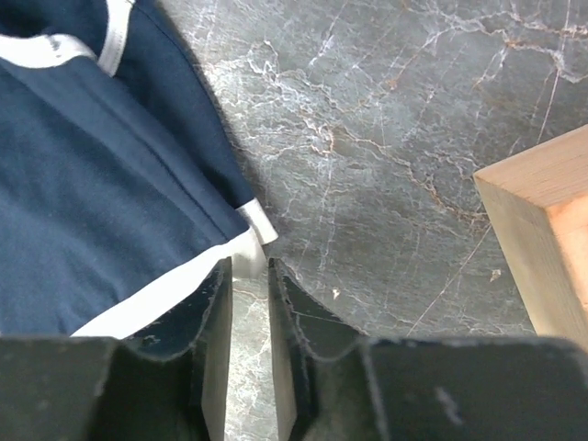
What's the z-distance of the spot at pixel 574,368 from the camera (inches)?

1.4

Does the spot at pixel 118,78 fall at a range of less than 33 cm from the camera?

yes

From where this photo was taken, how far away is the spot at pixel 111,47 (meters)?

0.138

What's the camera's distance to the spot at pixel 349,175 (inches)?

5.8

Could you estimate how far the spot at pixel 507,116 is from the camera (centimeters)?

13.7

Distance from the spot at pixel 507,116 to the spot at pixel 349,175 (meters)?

0.054

